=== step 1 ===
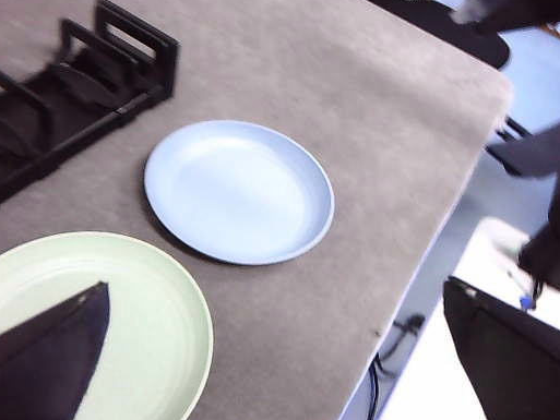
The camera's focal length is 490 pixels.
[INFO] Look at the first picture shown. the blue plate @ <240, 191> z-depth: 0.540 metres
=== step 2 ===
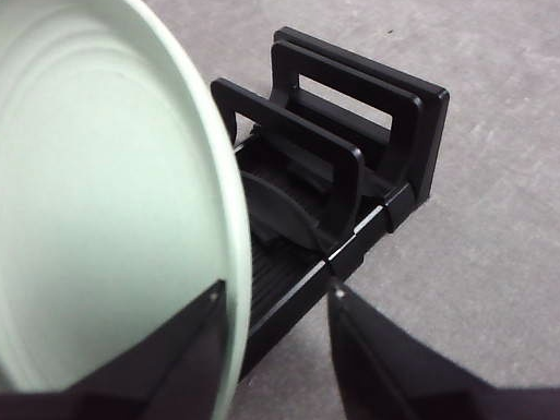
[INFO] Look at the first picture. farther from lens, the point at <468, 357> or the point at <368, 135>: The point at <368, 135>
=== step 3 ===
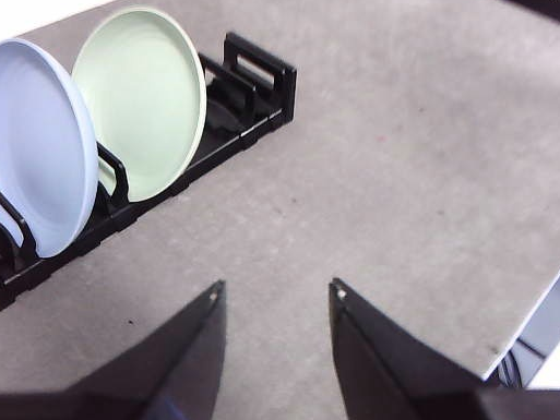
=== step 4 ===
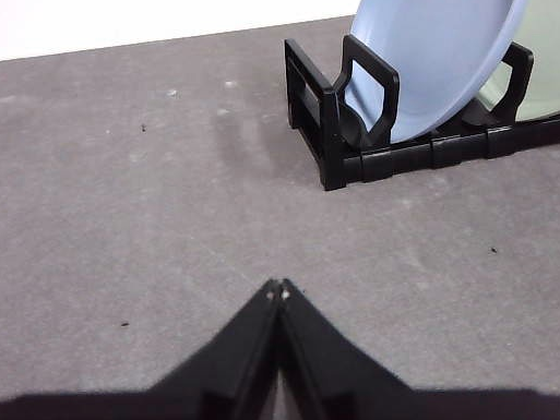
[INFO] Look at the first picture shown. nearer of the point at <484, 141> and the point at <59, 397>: The point at <59, 397>
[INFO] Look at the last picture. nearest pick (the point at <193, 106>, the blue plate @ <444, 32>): The blue plate @ <444, 32>
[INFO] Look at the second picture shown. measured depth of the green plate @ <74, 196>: 0.194 metres
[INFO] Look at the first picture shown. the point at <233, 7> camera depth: 0.791 metres
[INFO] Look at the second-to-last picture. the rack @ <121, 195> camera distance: 0.511 metres
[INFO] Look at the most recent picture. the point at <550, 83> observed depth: 0.379 metres
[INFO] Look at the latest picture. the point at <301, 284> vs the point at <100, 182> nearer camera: The point at <301, 284>
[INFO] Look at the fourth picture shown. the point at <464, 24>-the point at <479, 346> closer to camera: The point at <479, 346>
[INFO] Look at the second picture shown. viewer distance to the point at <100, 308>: 0.185 metres
